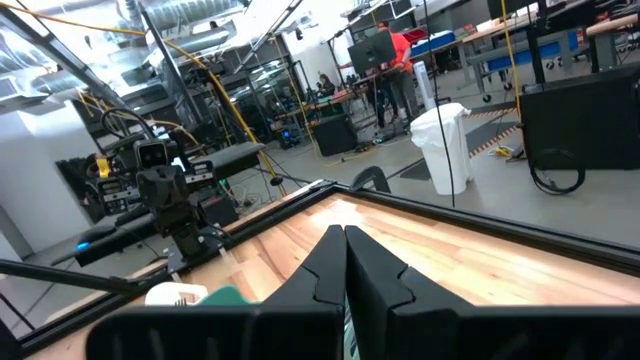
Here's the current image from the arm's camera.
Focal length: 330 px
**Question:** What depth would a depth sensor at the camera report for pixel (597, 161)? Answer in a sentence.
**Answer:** It's 6.3 feet away.

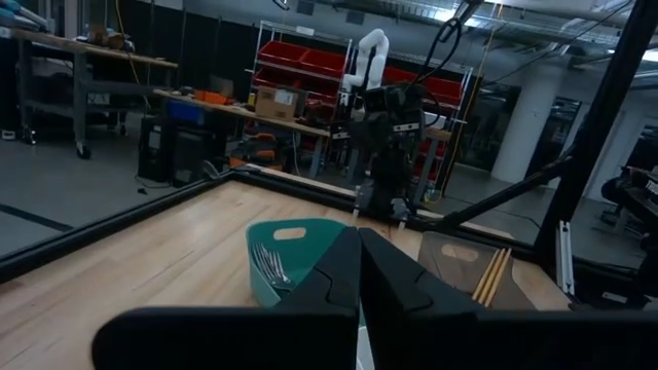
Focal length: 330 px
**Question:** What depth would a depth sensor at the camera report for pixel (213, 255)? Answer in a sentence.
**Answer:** It's 1.6 feet away.

